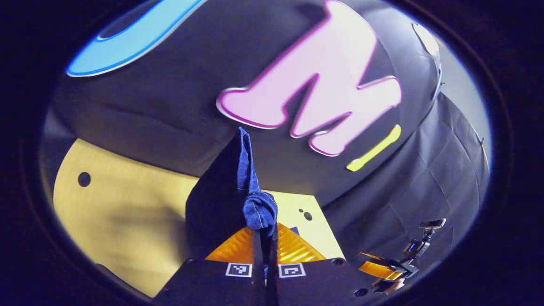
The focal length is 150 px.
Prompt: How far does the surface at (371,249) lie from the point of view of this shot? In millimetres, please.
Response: About 637 millimetres

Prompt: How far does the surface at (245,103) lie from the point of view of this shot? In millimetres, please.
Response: About 216 millimetres

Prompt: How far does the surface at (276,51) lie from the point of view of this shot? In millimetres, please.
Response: About 162 millimetres

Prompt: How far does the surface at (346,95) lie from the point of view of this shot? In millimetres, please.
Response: About 246 millimetres

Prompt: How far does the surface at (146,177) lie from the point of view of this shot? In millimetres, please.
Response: About 316 millimetres

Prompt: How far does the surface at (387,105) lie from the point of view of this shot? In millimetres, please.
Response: About 294 millimetres

